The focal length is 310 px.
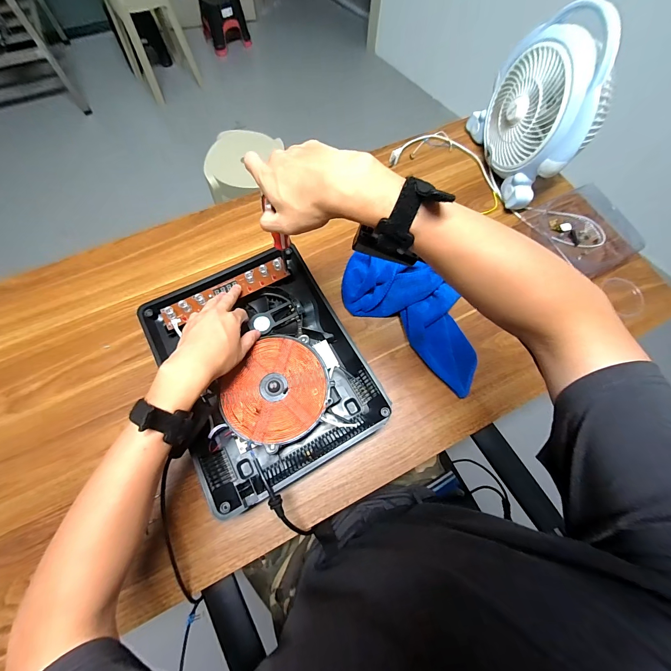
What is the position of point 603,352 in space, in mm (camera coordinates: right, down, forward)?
(217, 14, 254)

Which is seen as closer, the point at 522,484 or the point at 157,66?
the point at 522,484

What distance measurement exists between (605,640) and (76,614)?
379 mm

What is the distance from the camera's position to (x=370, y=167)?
27.4cm

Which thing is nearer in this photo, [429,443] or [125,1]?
[429,443]

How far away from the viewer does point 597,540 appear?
245 millimetres

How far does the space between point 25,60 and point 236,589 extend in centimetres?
244.1

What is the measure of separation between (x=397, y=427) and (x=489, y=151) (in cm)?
60.2

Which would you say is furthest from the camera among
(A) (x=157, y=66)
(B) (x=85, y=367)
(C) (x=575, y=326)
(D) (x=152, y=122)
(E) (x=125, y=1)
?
(A) (x=157, y=66)

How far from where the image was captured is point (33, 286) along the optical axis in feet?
1.826

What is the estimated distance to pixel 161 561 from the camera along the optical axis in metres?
0.435

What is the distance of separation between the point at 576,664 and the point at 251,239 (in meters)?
0.641

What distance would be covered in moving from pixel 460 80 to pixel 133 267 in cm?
199.0

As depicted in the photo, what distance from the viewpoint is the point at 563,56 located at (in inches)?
19.89

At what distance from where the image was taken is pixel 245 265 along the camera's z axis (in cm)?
54.0

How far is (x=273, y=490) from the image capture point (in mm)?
410

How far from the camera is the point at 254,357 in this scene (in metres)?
0.474

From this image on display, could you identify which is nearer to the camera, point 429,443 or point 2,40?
point 429,443

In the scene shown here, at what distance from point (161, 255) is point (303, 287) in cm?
28.3

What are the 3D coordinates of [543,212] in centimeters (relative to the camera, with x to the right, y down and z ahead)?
(41.6, -24.5, 62.8)

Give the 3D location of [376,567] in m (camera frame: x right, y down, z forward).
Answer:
(0.045, 0.258, 0.349)

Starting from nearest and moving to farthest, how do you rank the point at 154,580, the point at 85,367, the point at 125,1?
the point at 154,580, the point at 85,367, the point at 125,1

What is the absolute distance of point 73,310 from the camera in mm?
546
